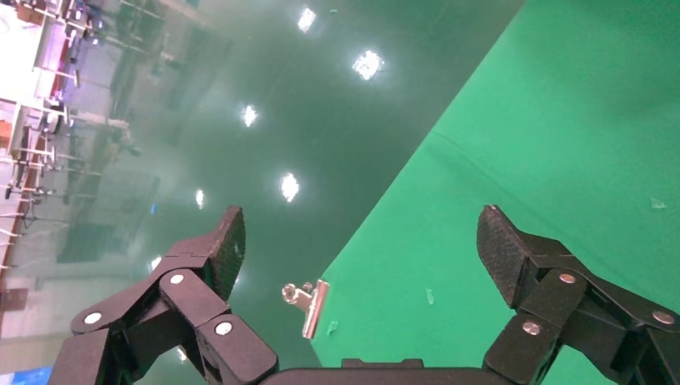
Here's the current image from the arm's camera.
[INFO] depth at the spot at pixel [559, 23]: 30.8 centimeters.
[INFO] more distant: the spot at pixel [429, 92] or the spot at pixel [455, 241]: The spot at pixel [429, 92].
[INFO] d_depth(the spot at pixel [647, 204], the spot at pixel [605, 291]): 15.1 centimeters.
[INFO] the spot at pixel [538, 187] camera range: 29.9 centimeters.
